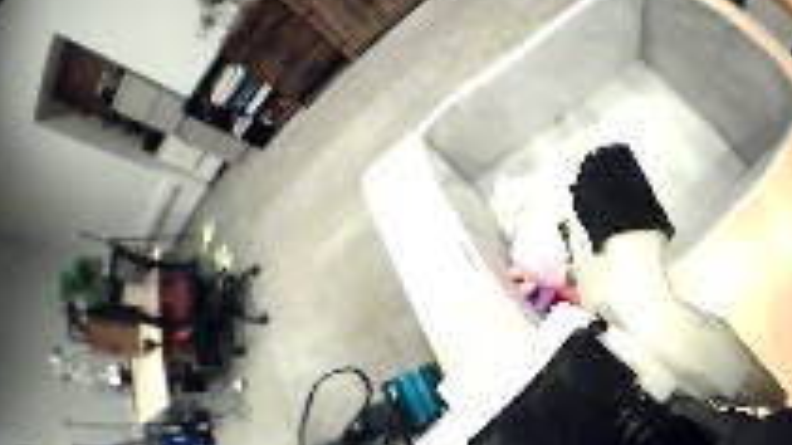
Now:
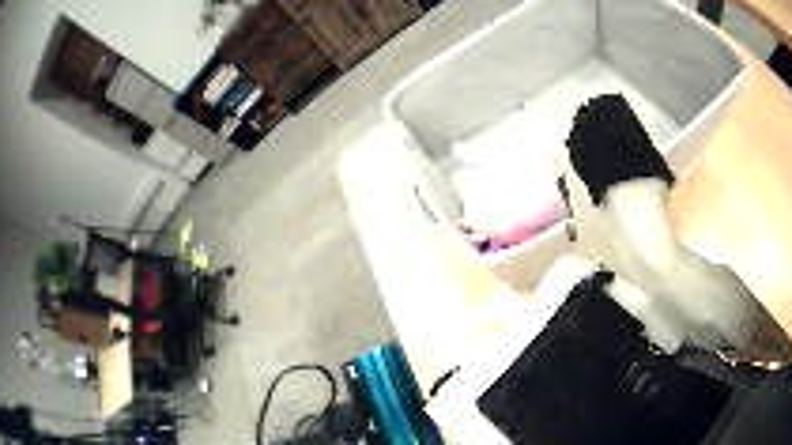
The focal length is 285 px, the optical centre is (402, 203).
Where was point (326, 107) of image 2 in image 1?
[337, 98]
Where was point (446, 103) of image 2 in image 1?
[481, 127]
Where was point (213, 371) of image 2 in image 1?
[245, 370]
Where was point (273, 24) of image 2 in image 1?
[275, 19]
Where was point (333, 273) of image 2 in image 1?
[359, 270]
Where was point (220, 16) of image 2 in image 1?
[220, 16]
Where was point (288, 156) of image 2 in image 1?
[303, 151]
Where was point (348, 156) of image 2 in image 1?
[374, 175]
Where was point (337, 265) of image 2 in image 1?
[363, 262]
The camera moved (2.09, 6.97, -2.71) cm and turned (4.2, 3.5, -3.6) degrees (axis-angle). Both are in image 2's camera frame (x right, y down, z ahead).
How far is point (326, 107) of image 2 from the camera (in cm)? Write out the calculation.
Same point in image 1: (337, 98)
Lens distortion: small
Corrected for the turn = (337, 98) rotated by (-4.2, -3.5, 3.6) degrees = (326, 115)
Shift in y = 115 - 107 = 8 px, too small to triangulate
Estimated depth ~ 207.0 cm
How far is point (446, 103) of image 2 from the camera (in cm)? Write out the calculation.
Same point in image 1: (481, 127)
Lens distortion: small
Corrected for the turn = (481, 127) rotated by (-4.2, -3.5, 3.6) degrees = (465, 154)
Shift in y = 154 - 103 = 51 px
Pixels from centre = 154 - 203 = -49 px
Depth = (focal length * move down - pixels from centre * move ahead) / shift = (285 * 6.97 - (-49) * (-2.71)) / 51 = (1986.45 - 132.79) / 51 = 1853.66 / 51 = 36.3 cm
